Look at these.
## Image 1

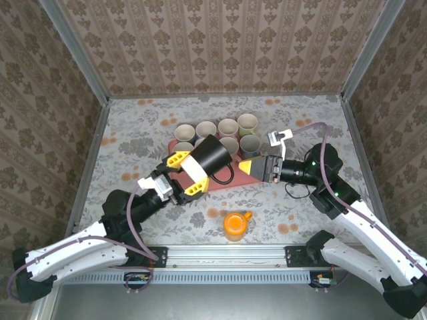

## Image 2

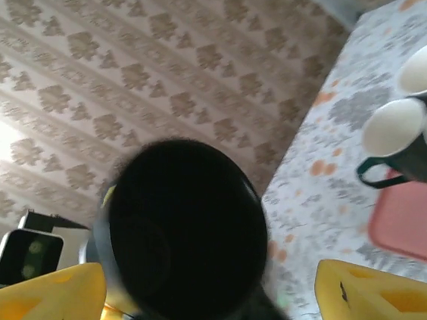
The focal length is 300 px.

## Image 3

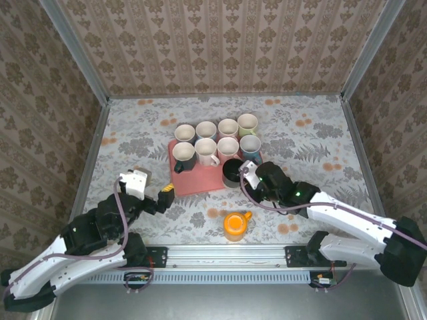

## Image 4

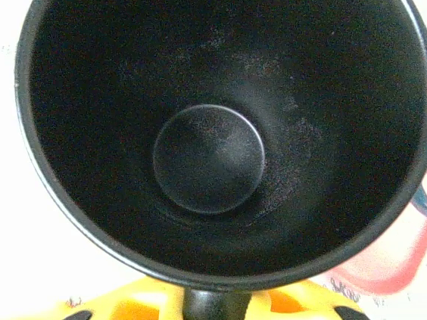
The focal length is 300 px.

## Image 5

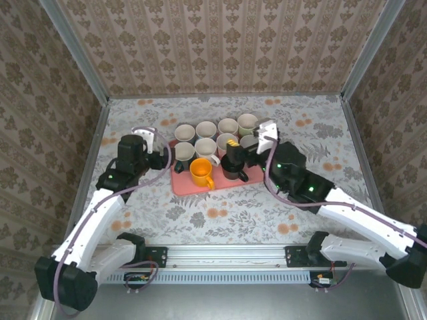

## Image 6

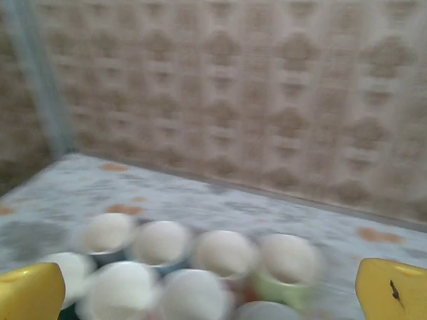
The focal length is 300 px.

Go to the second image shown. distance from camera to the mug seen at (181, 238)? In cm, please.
about 17.8 centimeters
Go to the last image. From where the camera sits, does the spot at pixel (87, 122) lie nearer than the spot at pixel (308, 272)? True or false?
false
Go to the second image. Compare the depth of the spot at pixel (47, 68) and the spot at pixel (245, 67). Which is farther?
the spot at pixel (245, 67)
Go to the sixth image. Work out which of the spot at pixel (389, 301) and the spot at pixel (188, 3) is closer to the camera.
the spot at pixel (389, 301)
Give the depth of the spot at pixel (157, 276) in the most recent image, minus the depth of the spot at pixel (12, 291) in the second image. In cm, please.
30.4 centimeters
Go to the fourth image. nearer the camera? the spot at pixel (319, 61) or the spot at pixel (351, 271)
the spot at pixel (319, 61)
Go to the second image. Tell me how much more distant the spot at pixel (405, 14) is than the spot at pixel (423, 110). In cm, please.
about 28.9 centimeters
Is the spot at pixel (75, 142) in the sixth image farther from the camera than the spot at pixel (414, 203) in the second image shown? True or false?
true
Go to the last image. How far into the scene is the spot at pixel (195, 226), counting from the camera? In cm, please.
about 57.2 centimeters
